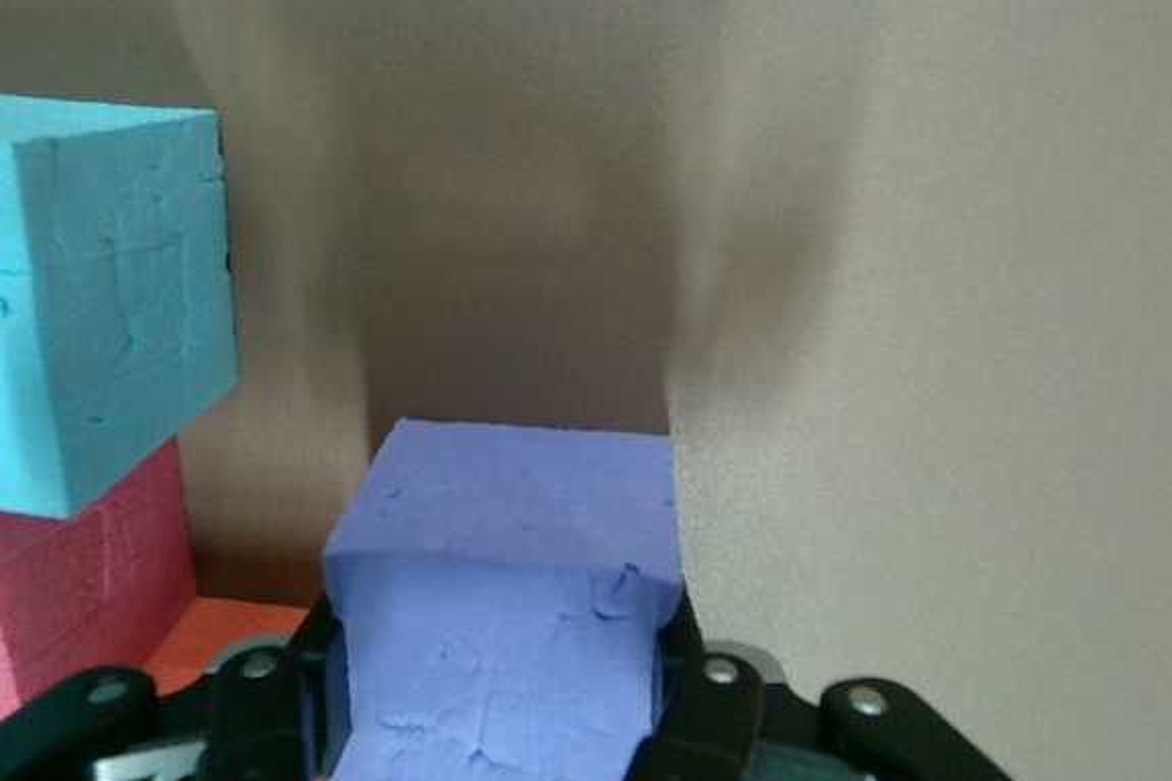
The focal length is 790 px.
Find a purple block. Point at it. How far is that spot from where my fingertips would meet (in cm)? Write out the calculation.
Where the fingertips would meet: pixel (511, 625), depth: about 16.4 cm
Purple block: pixel (502, 561), depth: about 12.6 cm
Forward = object depth - fingertip depth = 12.6 - 16.4 = -3.8 cm
Right of the fingertips: about 0.1 cm
Down from the fingertips: about -2.5 cm
Distance = sqrt(forward^2 + right^2 + down^2) = sqrt((-3.8)^2 + 0.1^2 + (-2.5)^2) = 4.5 cm
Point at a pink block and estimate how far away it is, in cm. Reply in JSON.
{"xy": [17, 602], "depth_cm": 13.9}
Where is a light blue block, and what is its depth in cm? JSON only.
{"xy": [68, 296], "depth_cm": 12.3}
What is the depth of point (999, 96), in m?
0.150
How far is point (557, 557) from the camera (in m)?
0.128
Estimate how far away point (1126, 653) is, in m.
0.186
